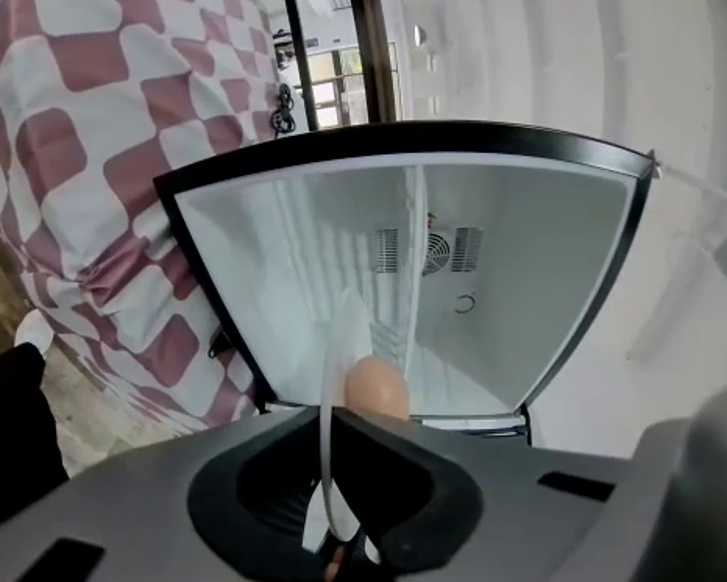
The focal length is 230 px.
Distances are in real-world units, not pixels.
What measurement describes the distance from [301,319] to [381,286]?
0.587 feet

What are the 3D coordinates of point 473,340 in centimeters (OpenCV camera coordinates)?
(22.9, 10.1, 47.0)

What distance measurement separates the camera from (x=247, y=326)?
28.8 cm

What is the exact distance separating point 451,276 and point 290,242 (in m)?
0.31

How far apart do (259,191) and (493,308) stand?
45.1cm

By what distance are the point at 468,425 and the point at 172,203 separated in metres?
0.50

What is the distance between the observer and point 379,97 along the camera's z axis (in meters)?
0.53

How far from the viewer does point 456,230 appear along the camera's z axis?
1.289 feet

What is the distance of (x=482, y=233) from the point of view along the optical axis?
0.39 meters

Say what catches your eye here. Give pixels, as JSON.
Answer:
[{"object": "egg", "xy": [375, 386]}, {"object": "plate", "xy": [328, 448]}]

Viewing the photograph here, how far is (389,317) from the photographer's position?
521 millimetres

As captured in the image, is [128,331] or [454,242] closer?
[128,331]

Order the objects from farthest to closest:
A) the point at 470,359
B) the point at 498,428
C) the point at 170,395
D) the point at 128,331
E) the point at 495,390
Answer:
1. the point at 470,359
2. the point at 495,390
3. the point at 498,428
4. the point at 170,395
5. the point at 128,331

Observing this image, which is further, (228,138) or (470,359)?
(470,359)

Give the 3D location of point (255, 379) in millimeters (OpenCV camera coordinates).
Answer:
(-196, 166, 387)

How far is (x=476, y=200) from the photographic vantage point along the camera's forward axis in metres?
0.36

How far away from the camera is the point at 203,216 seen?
0.663 feet

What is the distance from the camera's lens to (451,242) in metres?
0.41
